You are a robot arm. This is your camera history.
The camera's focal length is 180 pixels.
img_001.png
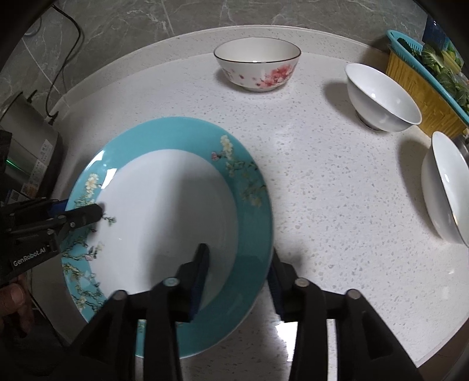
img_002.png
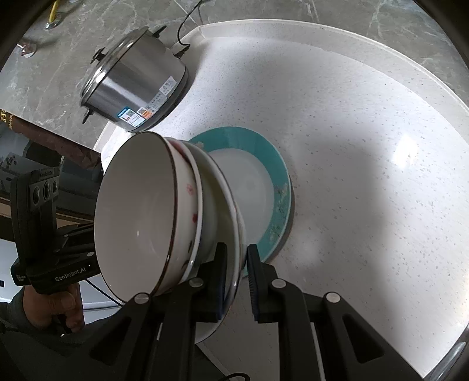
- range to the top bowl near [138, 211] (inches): 5.9
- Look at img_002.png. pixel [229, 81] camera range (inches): 13.1
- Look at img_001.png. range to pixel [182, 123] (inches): 5.9
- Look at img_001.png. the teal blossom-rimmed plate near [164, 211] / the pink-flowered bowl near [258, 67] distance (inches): 7.9
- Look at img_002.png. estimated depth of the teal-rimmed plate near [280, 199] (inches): 8.1
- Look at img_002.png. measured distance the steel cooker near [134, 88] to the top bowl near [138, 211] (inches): 12.1
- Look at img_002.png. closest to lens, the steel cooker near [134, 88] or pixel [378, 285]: pixel [378, 285]
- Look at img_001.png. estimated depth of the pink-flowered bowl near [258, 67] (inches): 7.0
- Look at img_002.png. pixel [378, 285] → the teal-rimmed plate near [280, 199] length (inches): 6.9
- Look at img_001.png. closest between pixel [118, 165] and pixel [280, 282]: pixel [280, 282]
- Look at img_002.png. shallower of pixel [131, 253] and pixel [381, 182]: pixel [131, 253]
